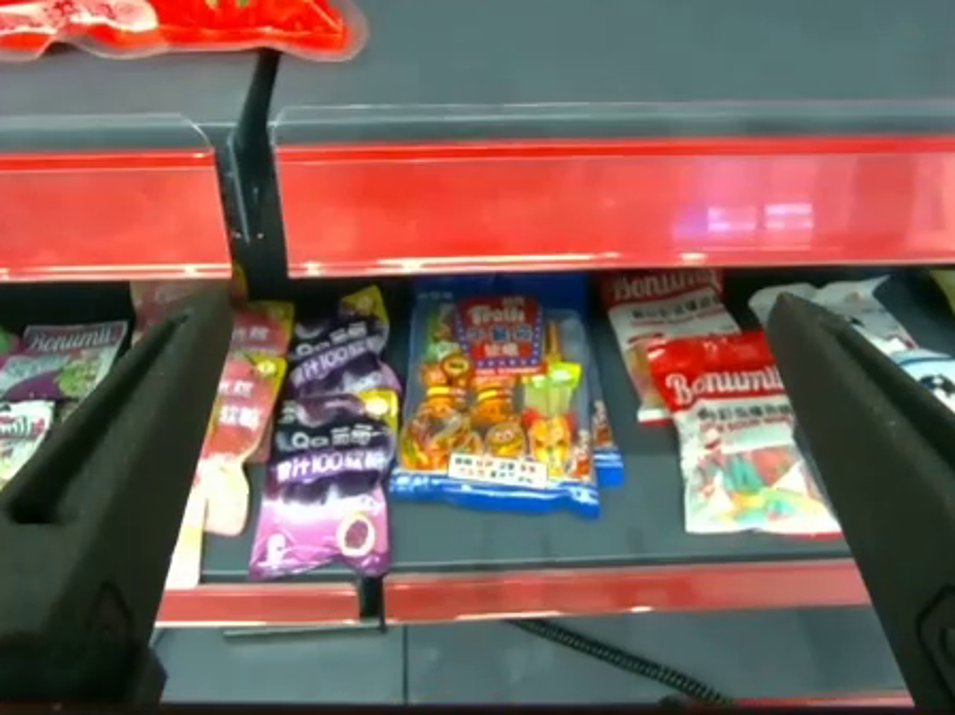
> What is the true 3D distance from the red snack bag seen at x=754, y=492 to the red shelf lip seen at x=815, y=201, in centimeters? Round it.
About 36 centimeters
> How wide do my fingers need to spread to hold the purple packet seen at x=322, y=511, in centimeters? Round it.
About 9 centimeters
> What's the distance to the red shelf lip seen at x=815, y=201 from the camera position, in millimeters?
About 206 millimeters
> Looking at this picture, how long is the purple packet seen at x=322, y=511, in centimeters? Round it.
About 13 centimeters
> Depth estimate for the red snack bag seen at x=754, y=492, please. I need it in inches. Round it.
About 20 inches
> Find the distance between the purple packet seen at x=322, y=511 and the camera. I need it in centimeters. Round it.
About 50 centimeters
